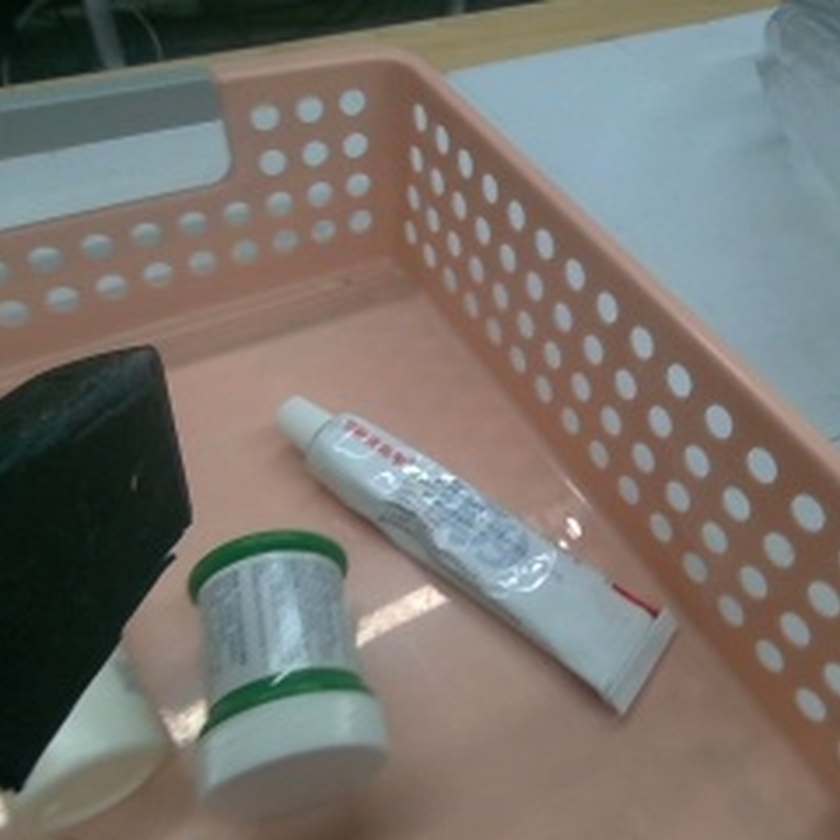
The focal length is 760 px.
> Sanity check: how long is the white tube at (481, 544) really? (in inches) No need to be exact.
5 inches
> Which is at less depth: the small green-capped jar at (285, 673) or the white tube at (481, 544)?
the small green-capped jar
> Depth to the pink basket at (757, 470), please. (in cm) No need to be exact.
18 centimeters
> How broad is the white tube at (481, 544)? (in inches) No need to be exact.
1 inch
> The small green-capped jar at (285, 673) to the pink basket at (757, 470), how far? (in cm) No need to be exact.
12 centimeters
